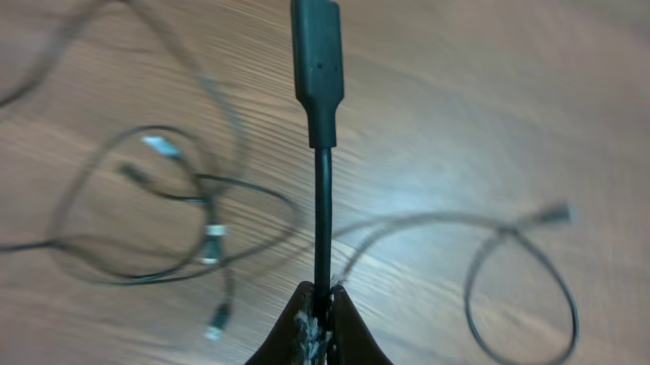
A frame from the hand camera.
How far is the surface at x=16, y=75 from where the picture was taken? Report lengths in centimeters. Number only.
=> 36.3
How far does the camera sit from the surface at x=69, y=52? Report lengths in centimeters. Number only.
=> 36.9
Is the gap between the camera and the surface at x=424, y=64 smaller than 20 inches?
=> Yes
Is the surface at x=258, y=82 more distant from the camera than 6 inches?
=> Yes
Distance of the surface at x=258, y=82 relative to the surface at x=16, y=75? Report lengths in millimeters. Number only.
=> 267
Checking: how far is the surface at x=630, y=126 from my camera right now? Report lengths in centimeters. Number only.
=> 39.3
